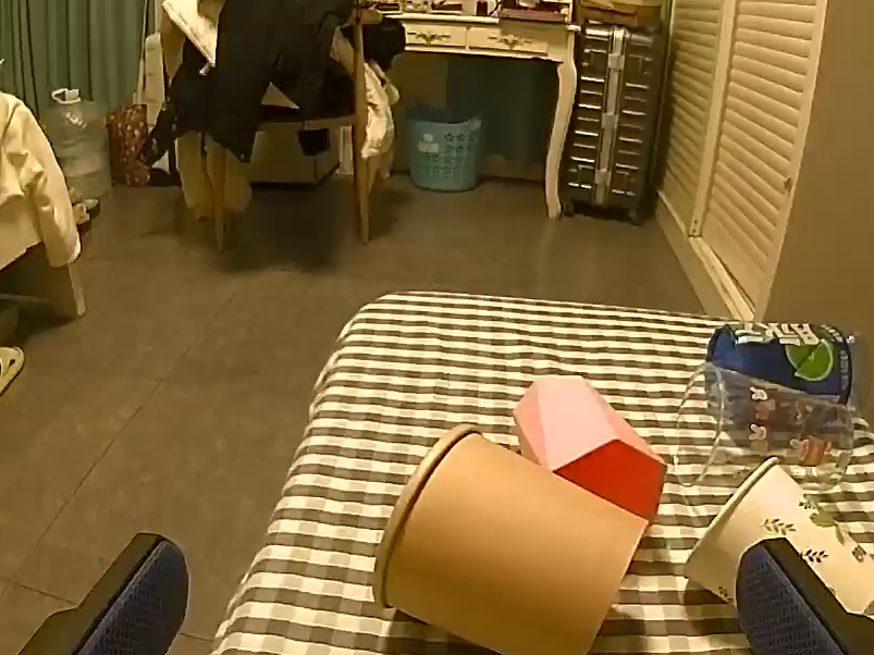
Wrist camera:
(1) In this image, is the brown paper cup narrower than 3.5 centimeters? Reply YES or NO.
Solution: NO
